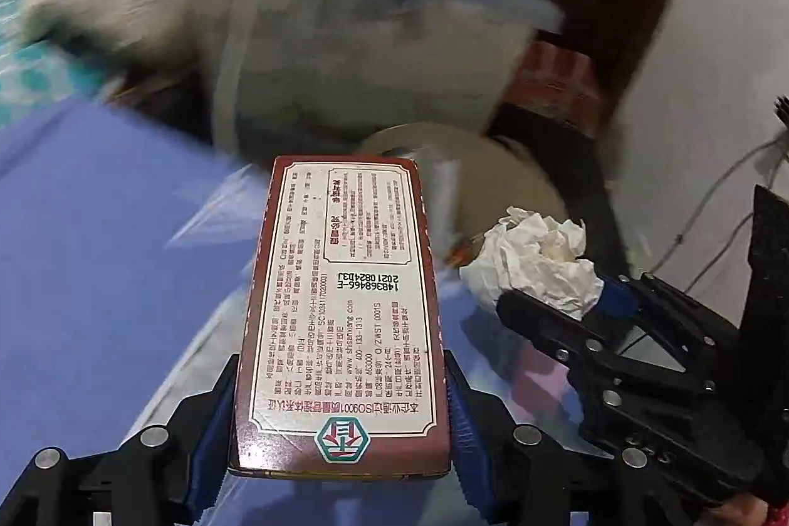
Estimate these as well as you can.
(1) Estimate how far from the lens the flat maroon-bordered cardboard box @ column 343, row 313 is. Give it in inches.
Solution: 4.3
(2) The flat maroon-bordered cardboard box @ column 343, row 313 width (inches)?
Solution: 2.2
